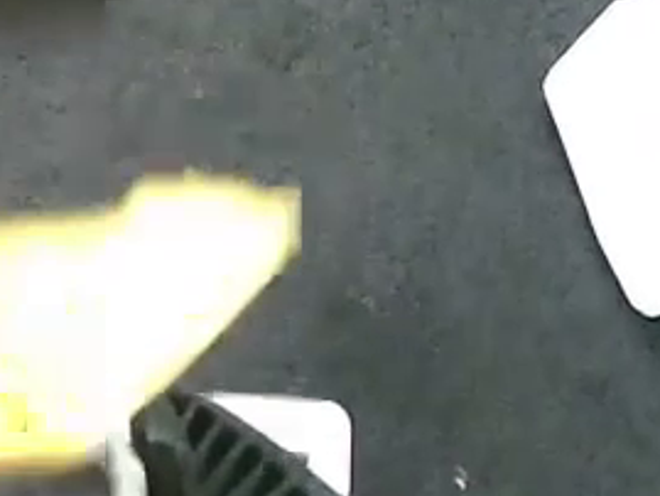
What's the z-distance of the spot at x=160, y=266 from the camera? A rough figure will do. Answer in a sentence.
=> From the viewpoint of this photo, the spot at x=160, y=266 is 9 centimetres away.
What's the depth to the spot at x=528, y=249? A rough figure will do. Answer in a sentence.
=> From the viewpoint of this photo, the spot at x=528, y=249 is 20 centimetres away.
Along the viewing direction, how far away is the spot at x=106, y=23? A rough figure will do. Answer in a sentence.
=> The picture puts the spot at x=106, y=23 at a depth of 21 centimetres.
